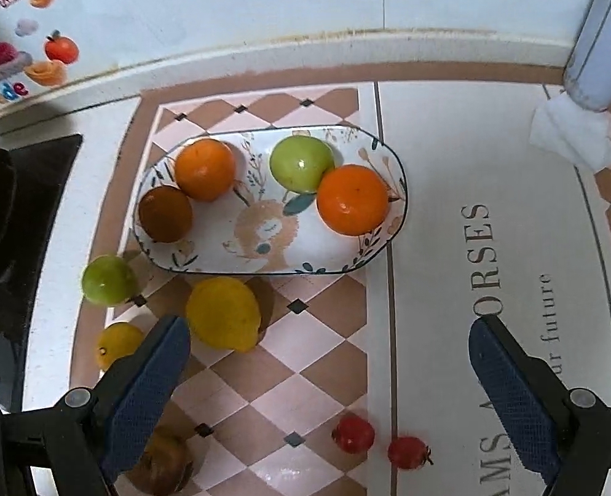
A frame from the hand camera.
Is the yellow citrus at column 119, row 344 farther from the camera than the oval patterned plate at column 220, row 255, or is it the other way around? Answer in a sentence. Between the oval patterned plate at column 220, row 255 and the yellow citrus at column 119, row 344, the one that lies farther from the camera is the oval patterned plate.
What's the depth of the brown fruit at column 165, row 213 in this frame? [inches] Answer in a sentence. The brown fruit at column 165, row 213 has a depth from the camera of 12.9 inches.
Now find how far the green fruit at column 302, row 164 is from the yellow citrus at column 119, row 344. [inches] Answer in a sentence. The yellow citrus at column 119, row 344 and the green fruit at column 302, row 164 sit about 8.8 inches from each other.
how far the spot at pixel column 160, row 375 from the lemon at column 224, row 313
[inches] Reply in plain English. Straight-line distance, the spot at pixel column 160, row 375 to the lemon at column 224, row 313: 7.6 inches.
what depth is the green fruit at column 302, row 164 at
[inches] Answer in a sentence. The distance between the lens and the green fruit at column 302, row 164 is 12.8 inches.
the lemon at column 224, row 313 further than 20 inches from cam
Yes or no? no
